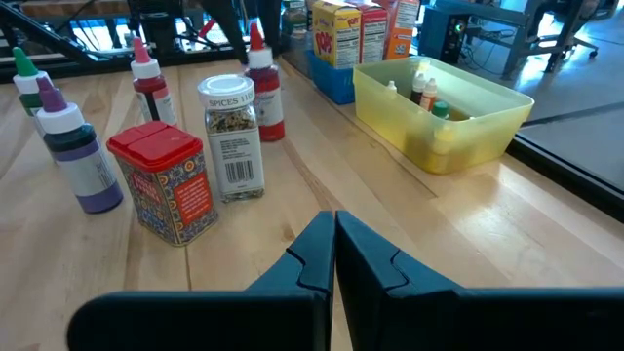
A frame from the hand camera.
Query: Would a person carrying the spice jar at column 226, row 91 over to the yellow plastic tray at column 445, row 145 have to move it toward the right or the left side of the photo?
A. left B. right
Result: B
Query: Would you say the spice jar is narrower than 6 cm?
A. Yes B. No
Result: A
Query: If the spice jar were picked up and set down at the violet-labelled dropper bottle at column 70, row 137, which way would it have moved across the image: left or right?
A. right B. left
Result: B
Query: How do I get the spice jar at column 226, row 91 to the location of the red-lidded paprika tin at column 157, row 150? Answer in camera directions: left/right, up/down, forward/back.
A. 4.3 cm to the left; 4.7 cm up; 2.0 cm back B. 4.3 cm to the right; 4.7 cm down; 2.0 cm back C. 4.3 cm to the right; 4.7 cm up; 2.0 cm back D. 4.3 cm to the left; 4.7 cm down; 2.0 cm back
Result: D
